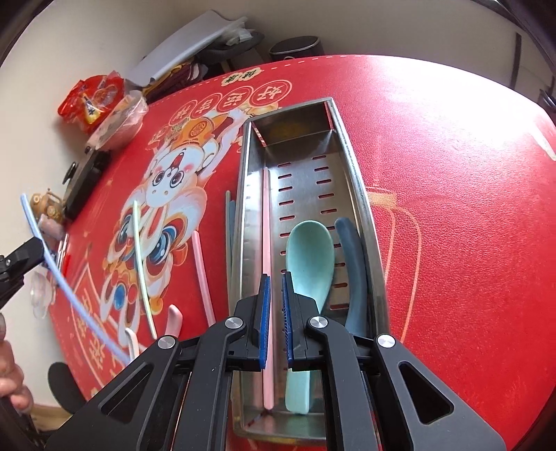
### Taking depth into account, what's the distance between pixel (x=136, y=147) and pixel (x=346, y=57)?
~501 mm

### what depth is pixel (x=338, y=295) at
~149 mm

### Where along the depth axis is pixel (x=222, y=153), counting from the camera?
~265 mm

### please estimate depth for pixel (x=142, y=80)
~609 mm

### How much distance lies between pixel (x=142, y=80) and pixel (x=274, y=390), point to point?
~1055 mm

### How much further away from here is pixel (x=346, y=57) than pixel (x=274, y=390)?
~149 mm

